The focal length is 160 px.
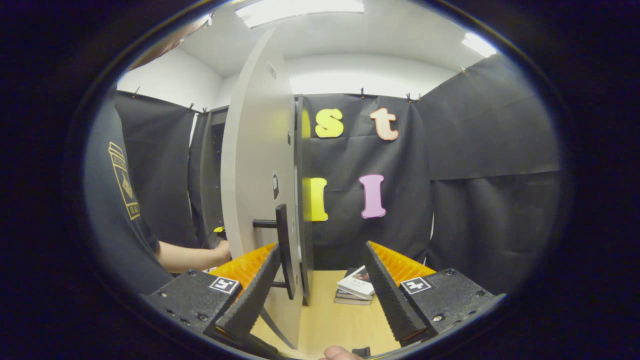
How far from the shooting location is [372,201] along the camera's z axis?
2.989ft

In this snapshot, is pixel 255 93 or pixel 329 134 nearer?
pixel 255 93

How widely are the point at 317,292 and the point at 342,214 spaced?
0.517 meters

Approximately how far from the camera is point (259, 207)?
18.6 cm

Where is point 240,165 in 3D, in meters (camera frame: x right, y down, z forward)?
(-0.077, -0.020, 0.139)

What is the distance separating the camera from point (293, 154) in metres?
0.464

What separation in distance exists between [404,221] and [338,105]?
3.303ft

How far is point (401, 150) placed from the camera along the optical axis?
95.5 centimetres

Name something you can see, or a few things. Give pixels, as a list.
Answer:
- door handle [284, 250]

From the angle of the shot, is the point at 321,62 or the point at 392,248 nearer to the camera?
the point at 392,248

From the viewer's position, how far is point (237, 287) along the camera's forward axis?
0.063 meters

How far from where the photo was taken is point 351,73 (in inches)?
42.94

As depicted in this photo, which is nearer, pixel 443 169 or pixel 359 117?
pixel 443 169

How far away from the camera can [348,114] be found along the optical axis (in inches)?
40.28

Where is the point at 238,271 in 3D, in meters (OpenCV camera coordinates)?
(-0.059, 0.072, 0.088)

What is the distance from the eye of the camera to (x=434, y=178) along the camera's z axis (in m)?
0.863

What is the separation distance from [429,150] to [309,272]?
3.570 ft

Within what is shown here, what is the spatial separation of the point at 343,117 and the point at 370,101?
1.004 feet
